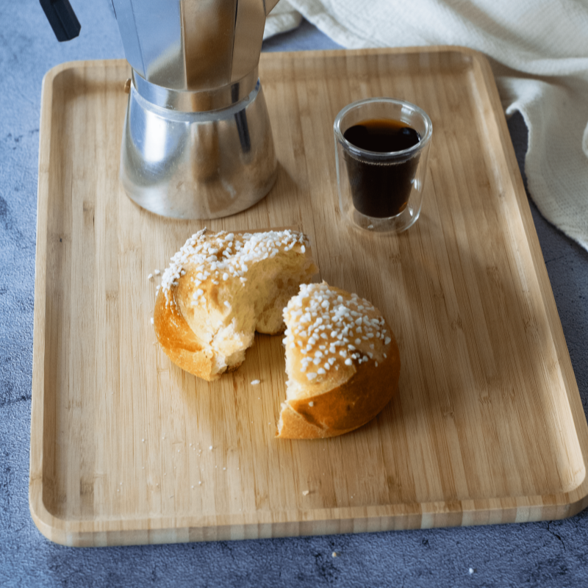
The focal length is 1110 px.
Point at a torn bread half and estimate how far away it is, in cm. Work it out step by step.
Position in the image: (227, 296)
Endpoints: (164, 350), (302, 233)
Size in pixels = √((302 - 164)² + (350 - 233)²) = 181 px
Real size ≈ 9.6 cm
Distance = focal length × real size / size in pixels = 1110 × 9.6 / 181 = 58.9 cm
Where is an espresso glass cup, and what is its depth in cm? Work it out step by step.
Position in the image: (381, 171)
Endpoints: (379, 231), (384, 98)
Size in pixels = √((384 - 379)² + (231 - 98)²) = 133 px
Real size ≈ 7.7 cm
Distance = focal length × real size / size in pixels = 1110 × 7.7 / 133 = 64.3 cm
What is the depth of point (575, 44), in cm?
74.5
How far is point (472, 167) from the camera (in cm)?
68.6
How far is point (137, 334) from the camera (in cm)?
60.9
